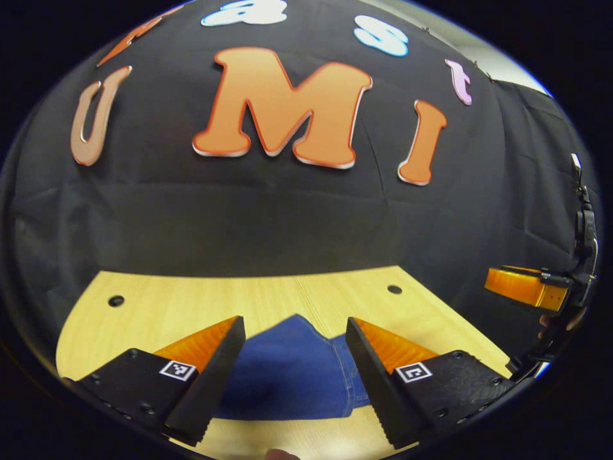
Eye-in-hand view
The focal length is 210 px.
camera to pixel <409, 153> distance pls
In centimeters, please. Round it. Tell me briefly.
Looking through the camera, pixel <409, 153> is about 51 cm away.
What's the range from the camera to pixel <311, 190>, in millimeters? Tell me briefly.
The distance from the camera to pixel <311, 190> is 549 mm.
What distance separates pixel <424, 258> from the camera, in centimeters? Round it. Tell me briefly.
From where the picture was taken, pixel <424, 258> is about 71 cm away.
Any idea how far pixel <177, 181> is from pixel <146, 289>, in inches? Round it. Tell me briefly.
The Euclidean distance from pixel <177, 181> to pixel <146, 289> measures 17 in.
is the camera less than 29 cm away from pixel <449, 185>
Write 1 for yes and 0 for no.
0
